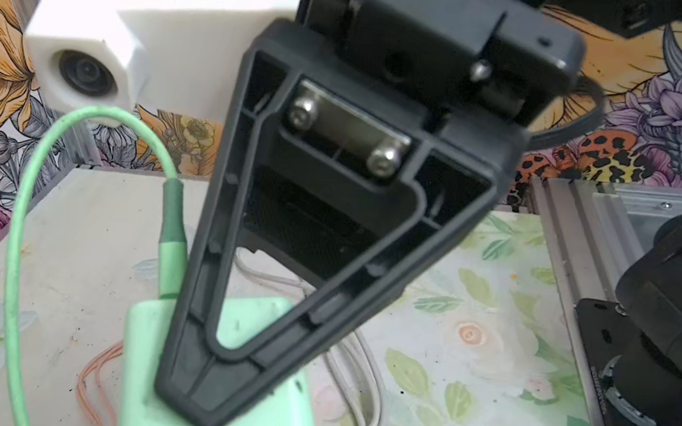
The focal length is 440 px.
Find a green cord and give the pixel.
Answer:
(14, 288)

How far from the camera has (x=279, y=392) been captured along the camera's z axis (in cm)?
8.8

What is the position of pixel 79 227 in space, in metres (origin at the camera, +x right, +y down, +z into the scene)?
(-0.379, 0.017, 0.572)

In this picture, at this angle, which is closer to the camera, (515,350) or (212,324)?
(212,324)

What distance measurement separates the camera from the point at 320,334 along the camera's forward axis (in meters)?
0.092

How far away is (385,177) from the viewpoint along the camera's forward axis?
0.361 ft

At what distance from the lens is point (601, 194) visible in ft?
2.197

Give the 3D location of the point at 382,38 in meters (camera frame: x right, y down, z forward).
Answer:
(0.008, -0.038, 0.113)

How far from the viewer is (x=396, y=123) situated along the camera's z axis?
0.109m

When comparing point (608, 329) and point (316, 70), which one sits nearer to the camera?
point (316, 70)

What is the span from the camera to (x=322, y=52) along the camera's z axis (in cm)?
11.6

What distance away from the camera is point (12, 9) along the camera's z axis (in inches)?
23.06

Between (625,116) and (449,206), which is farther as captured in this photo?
(625,116)

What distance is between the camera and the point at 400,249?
0.104 metres

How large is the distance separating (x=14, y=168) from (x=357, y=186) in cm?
72.5

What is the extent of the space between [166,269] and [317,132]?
0.049 m

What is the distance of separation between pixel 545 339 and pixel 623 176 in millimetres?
294

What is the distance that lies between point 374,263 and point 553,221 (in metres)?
0.576
